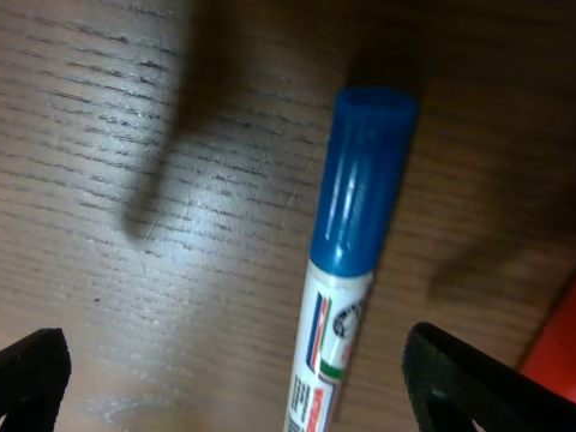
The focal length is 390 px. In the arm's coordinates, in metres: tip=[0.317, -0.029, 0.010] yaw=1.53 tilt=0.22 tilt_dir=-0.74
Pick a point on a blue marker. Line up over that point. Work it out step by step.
Blue marker: pixel (376, 112)
Going straight down, the gripper lands at: (244, 287)
Error right in the picture ≈ 0.024 m
Error up in the picture ≈ 0.059 m
Picture right, in the arm's axes = (cos(yaw), sin(yaw)) = (cos(1.53), sin(1.53)) = (0.041, 0.999)
Picture up, in the arm's axes = (-sin(yaw), cos(yaw)) = (-0.999, 0.041)
Move = error right × picture right + error up × picture up = 0.024 × (0.041, 0.999) + 0.059 × (-0.999, 0.041) = (-0.058, 0.026) m
Target = tip + move = (0.317, -0.029) + (-0.058, 0.026) = (0.259, -0.003) m
Distance to move = √((-0.058)² + 0.026²) = 0.064 m
Lined up before moving (within 0.02 m)? 0.064 ≥ 0.02, so no
